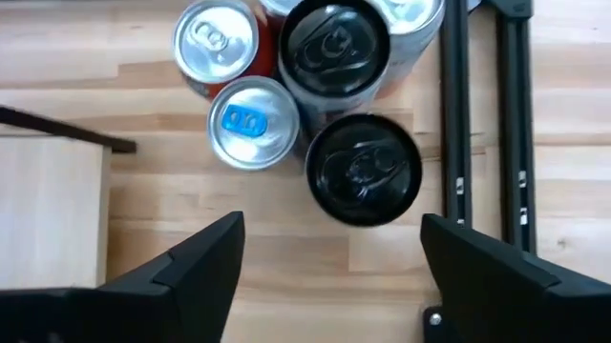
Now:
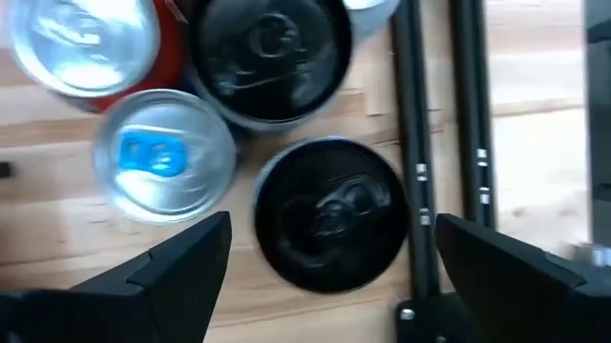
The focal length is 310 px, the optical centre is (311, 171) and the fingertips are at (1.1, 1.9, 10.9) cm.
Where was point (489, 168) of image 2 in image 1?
[529, 189]
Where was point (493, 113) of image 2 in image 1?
[535, 141]
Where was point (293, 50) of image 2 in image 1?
[348, 52]
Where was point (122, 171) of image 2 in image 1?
[224, 131]
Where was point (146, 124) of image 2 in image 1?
[243, 101]
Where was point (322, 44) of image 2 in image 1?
[368, 50]
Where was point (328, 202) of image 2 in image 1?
[361, 157]
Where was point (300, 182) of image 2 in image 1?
[342, 142]
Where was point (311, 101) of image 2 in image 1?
[357, 87]
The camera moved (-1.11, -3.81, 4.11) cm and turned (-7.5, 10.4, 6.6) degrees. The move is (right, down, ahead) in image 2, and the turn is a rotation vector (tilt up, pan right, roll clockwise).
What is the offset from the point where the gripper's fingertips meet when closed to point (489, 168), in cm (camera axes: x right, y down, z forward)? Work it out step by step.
In image 1: (529, 189)
Lens distortion: small
With the camera's turn undone = (529, 189) rotated by (7.5, -10.4, -6.6) degrees = (453, 129)
Parallax in y = 129 - 168 = -39 px
Pixels from centre = 129 - 171 = -42 px
Depth = (focal length × move down - pixels from centre × move ahead) / parallax = (310 × (-3.81) - (-42) × 4.11) / (-39) = (-1181.1 - (-172.62)) / (-39) = -1008.48 / (-39) = 25.9 cm
Right of the camera = (x - centre x) × depth / focal length = (489 - 311) × 25.9 / 310 = 14.9 cm
Down from the camera = (y - centre y) × depth / focal length = (168 - 171) × 25.9 / 310 = -0.3 cm
From the fingertips = (right, down, depth) - fingertips = (14.9, -0.3, 25.9) - (1.1, 1.9, 10.9) = (13.8, -2.2, 15.0) cm
Would the fingertips close on that exact spot? no
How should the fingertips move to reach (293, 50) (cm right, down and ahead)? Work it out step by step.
In image 1: (348, 52)
Lens distortion: small
With the camera's turn undone = (348, 52) rotated by (7.5, -10.4, -6.6) degrees = (275, 2)
Parallax in y = 2 - 50 = -48 px
Pixels from centre = 2 - 171 = -169 px
Depth = (focal length × move down - pixels from centre × move ahead) / parallax = (310 × (-3.81) - (-169) × 4.11) / (-48) = (-1181.1 - (-694.59)) / (-48) = -486.51 / (-48) = 10.1 cm
Right of the camera = (x - centre x) × depth / focal length = (293 - 311) × 10.1 / 310 = -0.6 cm
Down from the camera = (y - centre y) × depth / focal length = (50 - 171) × 10.1 / 310 = -3.9 cm
From the fingertips = (right, down, depth) - fingertips = (-0.6, -3.9, 10.1) - (1.1, 1.9, 10.9) = (-1.7, -5.8, -0.8) cm
Would the fingertips close on that exact spot? no
